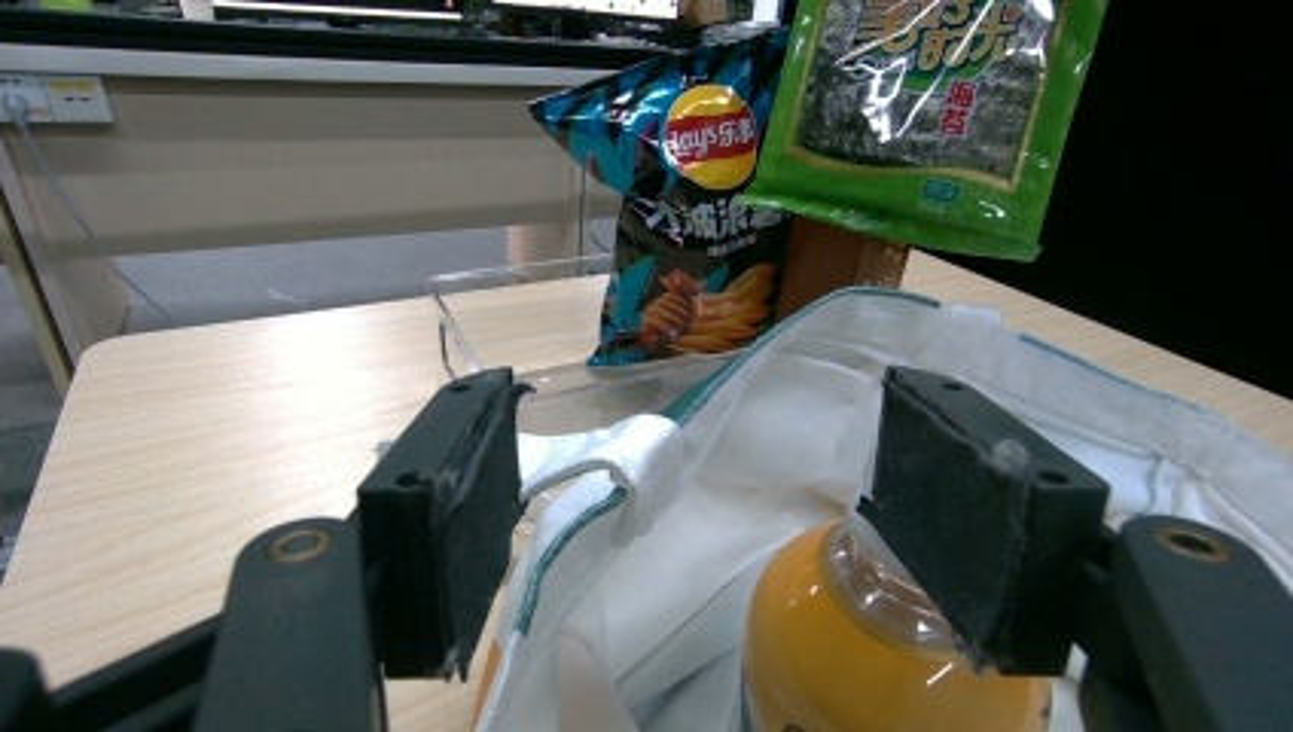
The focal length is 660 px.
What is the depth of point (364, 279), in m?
2.156
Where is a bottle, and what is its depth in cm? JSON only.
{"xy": [855, 663], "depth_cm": 12.2}
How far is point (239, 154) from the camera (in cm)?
137.0
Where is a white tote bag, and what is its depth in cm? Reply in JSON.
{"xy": [654, 513], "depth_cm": 16.9}
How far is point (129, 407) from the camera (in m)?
0.391
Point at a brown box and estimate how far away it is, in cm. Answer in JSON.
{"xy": [837, 257], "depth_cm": 36.6}
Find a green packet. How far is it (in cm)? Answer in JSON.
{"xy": [931, 83], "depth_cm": 28.2}
